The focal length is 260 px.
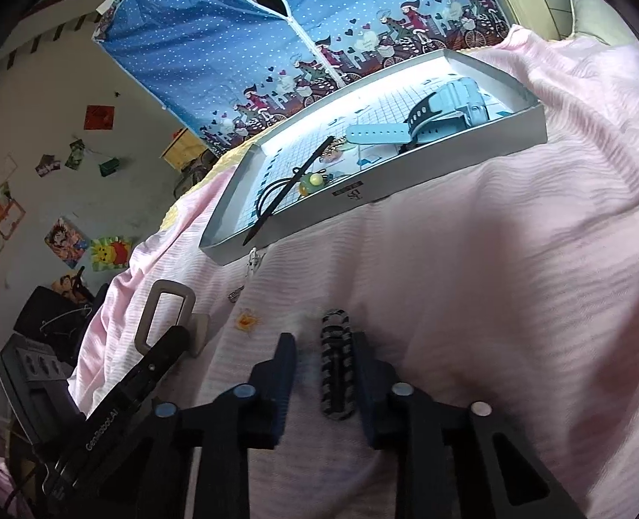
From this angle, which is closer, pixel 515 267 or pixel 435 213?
pixel 515 267

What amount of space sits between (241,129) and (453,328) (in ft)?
4.140

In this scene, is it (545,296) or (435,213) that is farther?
(435,213)

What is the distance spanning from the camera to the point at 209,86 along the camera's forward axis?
0.917m

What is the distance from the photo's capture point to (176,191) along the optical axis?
138.3cm

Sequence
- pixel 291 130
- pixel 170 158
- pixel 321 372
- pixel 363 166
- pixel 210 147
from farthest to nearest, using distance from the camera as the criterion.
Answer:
pixel 170 158
pixel 210 147
pixel 291 130
pixel 363 166
pixel 321 372

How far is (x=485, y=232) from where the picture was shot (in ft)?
0.368

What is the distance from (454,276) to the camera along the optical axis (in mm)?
109

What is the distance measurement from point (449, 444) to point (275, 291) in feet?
0.446

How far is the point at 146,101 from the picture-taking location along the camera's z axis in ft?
6.106

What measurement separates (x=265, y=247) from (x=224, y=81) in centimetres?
106.7

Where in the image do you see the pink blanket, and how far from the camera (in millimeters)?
(497, 297), 90 millimeters

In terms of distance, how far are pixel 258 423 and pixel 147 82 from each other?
152.1 cm

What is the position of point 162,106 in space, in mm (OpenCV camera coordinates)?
(-802, -802, 1007)

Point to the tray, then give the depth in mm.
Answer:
(412, 177), 169 mm

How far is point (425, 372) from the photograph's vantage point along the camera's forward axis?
0.278 ft

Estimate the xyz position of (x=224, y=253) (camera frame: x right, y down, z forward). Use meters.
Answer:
(-0.097, -0.007, 0.258)

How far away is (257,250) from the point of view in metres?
0.246

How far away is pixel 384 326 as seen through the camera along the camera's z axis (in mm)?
113

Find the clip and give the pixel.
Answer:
(164, 314)
